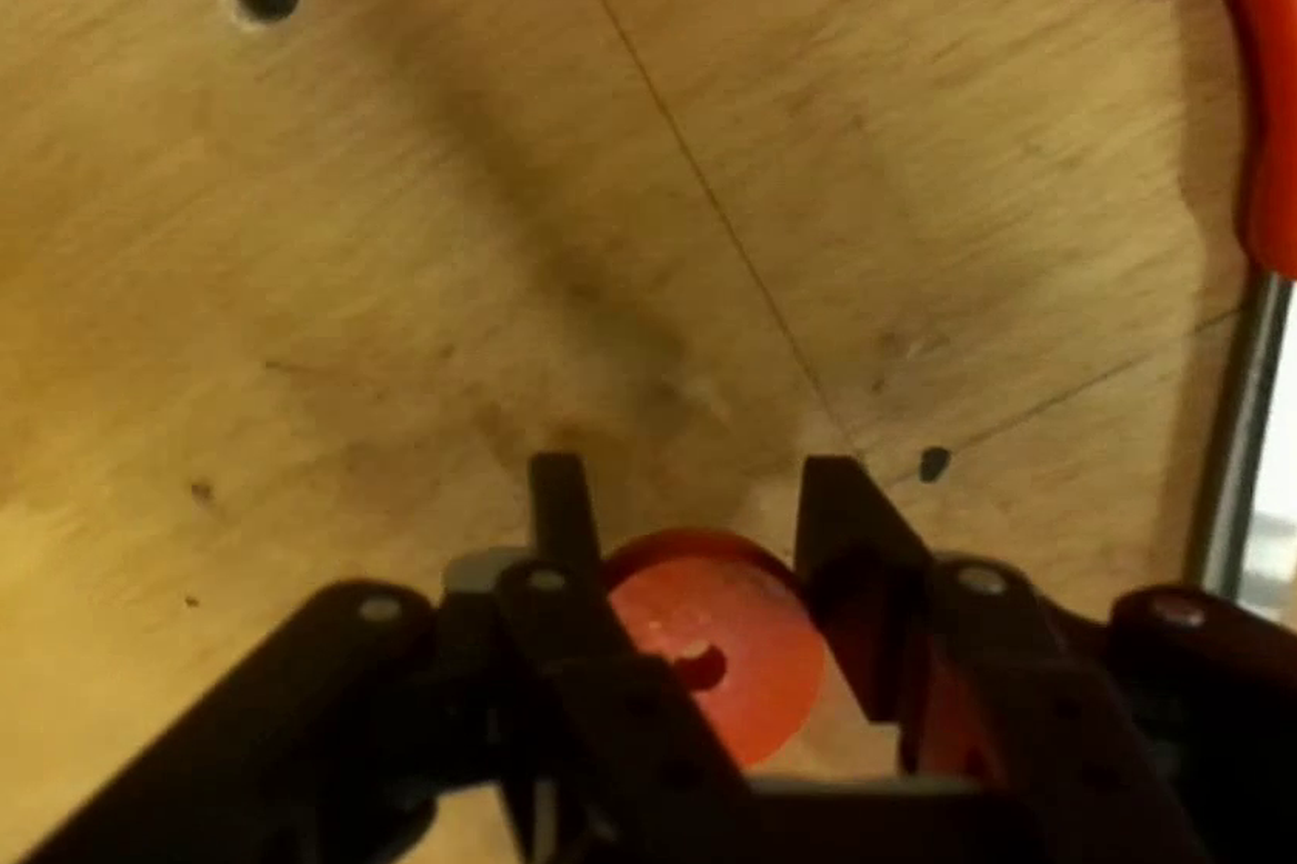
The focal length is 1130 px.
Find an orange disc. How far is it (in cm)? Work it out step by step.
Location: (705, 592)
Edges: (649, 535), (806, 717)
Apparent span = sqrt((806 - 649)^2 + (717 - 535)^2) = 240 px
Actual span ≈ 3.3 cm
Distance = focal length * actual span / apparent span = 1130 * 3.3 / 240 = 15.5 cm
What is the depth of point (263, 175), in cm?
17.0
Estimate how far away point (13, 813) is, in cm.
22.2
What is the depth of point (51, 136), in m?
0.169
